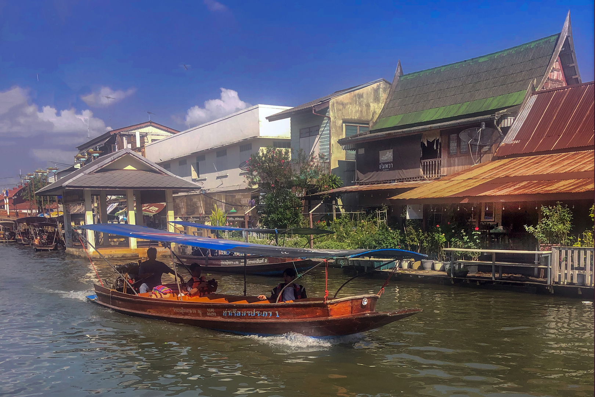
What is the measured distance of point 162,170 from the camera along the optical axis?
2608 centimetres

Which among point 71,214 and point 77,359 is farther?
point 71,214

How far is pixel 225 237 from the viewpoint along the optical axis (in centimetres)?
2514

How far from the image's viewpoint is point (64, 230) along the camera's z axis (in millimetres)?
31484

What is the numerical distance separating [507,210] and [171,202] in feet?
58.5

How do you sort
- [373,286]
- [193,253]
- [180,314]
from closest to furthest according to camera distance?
[180,314]
[373,286]
[193,253]

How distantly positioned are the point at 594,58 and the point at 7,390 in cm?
877

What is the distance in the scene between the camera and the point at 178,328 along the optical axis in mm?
10500

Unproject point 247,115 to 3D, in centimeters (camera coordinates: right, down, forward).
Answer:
(-336, -552, 2970)

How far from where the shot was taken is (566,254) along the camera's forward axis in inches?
470

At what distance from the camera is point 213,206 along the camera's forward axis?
29531 millimetres

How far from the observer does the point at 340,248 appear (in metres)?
19.4

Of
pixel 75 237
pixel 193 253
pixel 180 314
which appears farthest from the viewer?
pixel 75 237

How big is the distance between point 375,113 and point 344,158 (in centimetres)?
345

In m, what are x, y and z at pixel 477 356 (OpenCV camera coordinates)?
(3.23, 2.84, 7.96)

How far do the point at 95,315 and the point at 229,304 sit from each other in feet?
15.8

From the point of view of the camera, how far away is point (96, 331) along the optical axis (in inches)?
416

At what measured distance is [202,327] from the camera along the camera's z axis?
33.8 ft

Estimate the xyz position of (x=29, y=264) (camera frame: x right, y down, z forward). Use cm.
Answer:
(-1464, 359, 2427)

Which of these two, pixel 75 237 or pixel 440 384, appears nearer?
pixel 440 384

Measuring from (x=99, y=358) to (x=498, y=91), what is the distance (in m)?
18.4

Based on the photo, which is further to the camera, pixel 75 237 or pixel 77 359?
pixel 75 237

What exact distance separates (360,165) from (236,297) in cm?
1432
